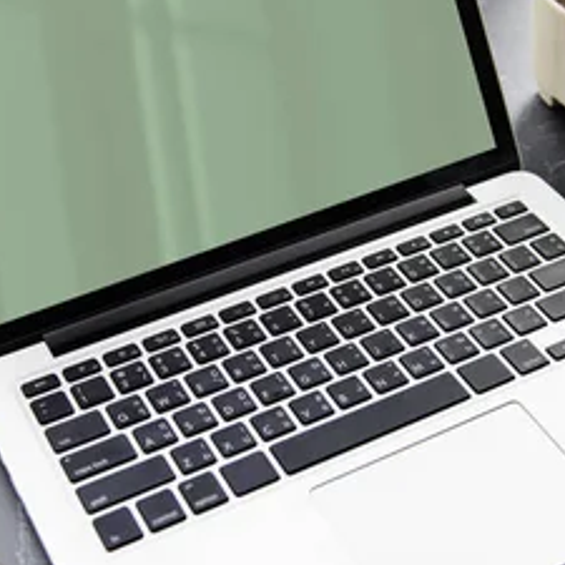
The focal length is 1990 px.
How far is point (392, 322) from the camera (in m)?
0.908
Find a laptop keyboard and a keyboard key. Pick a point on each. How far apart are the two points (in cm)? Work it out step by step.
Laptop keyboard: at (317, 367), depth ≈ 88.4 cm
Keyboard key: at (367, 423), depth ≈ 86.3 cm
Gap across the image ≈ 3.1 cm
Depth gap = 88.4 - 86.3 = 2.1 cm
Straight-line distance = √(gap across the image² + depth gap²) = √(3.1² + 2.1²) = 3.7 cm
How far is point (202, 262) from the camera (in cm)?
91.7
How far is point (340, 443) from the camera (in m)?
0.855
